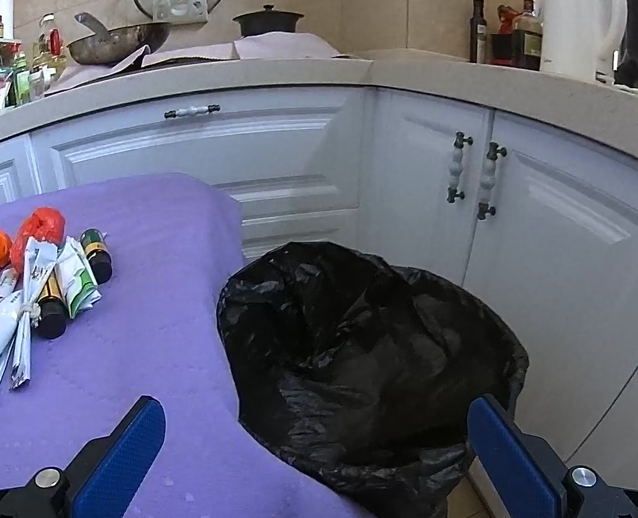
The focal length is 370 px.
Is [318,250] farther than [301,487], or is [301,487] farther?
[318,250]

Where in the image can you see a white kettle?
(578, 19)

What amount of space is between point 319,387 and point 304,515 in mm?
261

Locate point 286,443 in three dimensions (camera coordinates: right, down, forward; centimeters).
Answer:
(-3.3, 18.5, 33.8)

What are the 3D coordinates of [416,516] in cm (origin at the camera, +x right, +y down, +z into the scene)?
(6.9, 17.8, 20.5)

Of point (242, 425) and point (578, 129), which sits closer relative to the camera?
point (242, 425)

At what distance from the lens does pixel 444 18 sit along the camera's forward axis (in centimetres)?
79.9

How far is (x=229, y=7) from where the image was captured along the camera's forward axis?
105.2 cm

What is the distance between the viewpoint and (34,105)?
22.37 inches

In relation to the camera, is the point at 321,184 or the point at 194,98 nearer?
the point at 194,98

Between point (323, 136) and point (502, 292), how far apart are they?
1.749 ft

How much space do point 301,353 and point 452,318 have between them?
174 mm

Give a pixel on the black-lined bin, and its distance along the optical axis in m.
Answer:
[364,353], 0.420 m

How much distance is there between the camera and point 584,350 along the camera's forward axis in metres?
0.358

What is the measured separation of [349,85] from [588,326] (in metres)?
0.688

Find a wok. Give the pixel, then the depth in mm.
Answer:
(119, 39), 721 mm

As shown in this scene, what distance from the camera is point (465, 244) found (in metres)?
0.590

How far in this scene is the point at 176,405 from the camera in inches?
5.96

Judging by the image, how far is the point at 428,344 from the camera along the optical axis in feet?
1.282

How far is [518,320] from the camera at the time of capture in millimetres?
478
